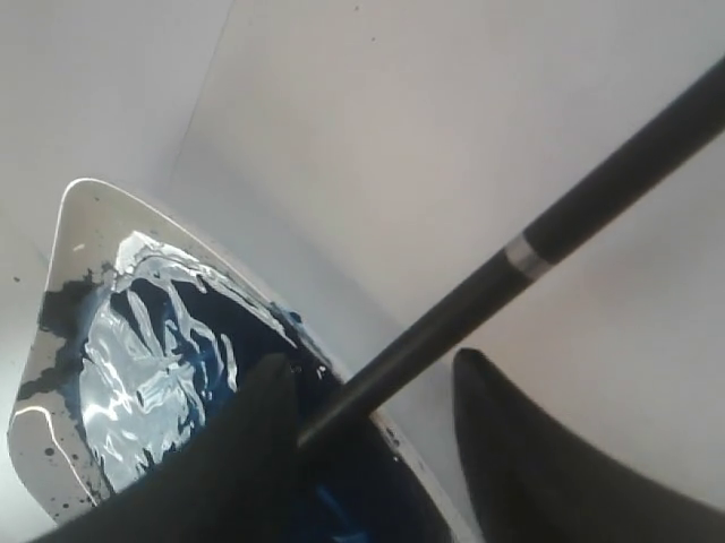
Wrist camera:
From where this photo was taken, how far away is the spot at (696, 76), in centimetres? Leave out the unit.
11.9
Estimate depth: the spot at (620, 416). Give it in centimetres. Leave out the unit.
14.8
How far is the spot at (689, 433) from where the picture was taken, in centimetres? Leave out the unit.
13.9
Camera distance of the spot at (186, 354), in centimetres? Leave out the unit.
23.3
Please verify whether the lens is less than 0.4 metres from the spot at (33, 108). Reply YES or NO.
YES
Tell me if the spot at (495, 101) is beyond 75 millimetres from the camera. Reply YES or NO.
YES
